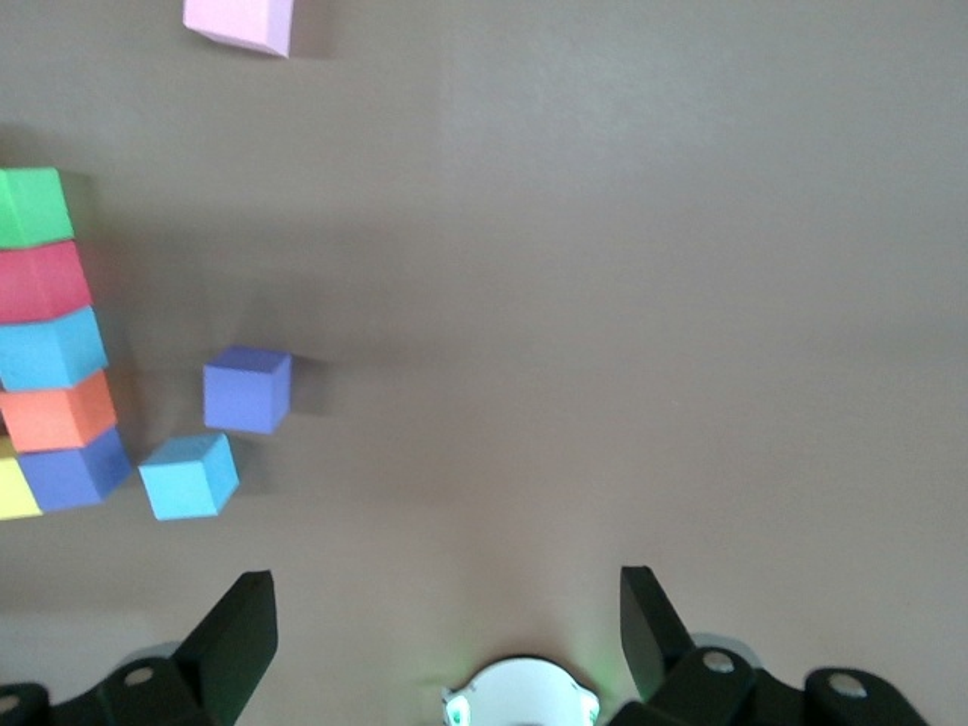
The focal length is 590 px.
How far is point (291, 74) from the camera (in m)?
0.494
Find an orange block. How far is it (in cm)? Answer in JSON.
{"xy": [49, 419], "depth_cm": 52.9}
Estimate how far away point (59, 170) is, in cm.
51.4
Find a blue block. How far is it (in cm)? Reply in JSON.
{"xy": [250, 378], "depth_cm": 52.2}
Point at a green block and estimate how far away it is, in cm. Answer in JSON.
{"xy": [35, 218], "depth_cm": 48.7}
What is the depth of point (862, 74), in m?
0.507
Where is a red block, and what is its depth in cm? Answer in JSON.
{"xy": [41, 279], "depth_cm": 49.3}
